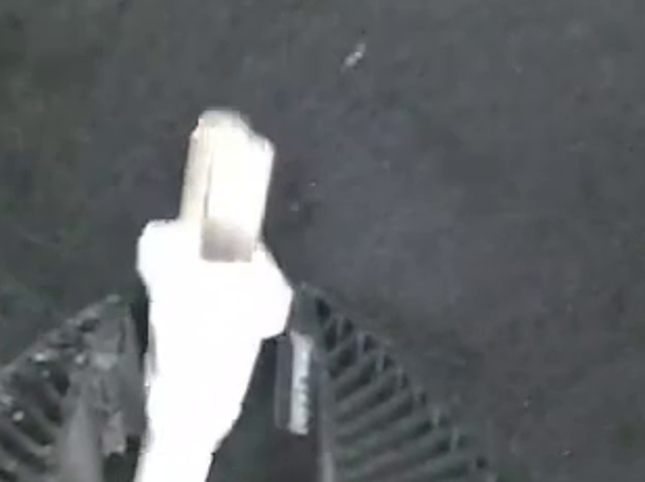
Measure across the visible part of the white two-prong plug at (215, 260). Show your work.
Physical size ≈ 4.4 cm
Edge pixels: (208, 474), (220, 111)
Size in pixels = √((220 - 208)² + (474 - 111)²) = 363 px
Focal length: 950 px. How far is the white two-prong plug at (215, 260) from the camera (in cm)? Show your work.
Depth = focal length · physical size / size in pixels = 950 · 4.4 / 363 = 11.5 cm
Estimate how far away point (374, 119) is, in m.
0.125
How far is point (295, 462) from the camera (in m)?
0.130
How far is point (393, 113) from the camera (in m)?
0.126
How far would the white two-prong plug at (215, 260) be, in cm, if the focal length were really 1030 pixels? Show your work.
Depth = focal length · physical size / size in pixels = 1030 · 4.4 / 363 = 12.5 cm
